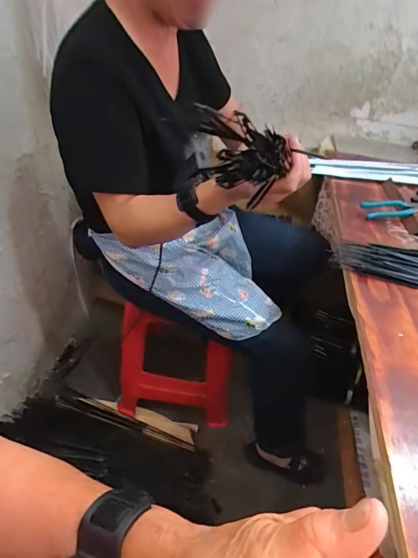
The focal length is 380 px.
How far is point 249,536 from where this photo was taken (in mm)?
173

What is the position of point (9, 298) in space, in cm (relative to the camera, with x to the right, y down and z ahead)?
(-54.2, 5.7, 103.9)

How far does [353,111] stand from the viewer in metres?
1.236

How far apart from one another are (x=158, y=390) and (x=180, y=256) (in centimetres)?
47.9

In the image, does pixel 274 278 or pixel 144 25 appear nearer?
pixel 144 25

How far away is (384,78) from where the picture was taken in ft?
3.670

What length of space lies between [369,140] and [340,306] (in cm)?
55.5

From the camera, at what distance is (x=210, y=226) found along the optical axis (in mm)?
917

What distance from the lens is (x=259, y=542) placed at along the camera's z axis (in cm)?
16.7

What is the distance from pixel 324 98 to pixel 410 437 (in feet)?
3.840

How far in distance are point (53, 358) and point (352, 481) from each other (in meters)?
1.026

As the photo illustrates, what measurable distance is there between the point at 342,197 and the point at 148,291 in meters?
0.482

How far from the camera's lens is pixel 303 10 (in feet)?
3.655

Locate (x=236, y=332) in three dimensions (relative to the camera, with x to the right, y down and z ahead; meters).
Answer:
(0.061, 0.121, 0.820)

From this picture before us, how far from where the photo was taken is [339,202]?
0.836 m

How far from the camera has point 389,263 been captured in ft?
2.028

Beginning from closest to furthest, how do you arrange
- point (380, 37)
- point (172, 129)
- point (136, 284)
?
point (136, 284) < point (172, 129) < point (380, 37)

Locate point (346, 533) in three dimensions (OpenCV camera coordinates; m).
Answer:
(0.058, 0.107, 0.147)

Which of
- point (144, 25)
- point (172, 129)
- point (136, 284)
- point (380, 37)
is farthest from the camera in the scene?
point (380, 37)

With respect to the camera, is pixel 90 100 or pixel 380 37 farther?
pixel 380 37

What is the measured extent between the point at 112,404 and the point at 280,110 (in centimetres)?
113.6

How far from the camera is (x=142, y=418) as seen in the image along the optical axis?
115.4 centimetres

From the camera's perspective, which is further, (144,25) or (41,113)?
(41,113)
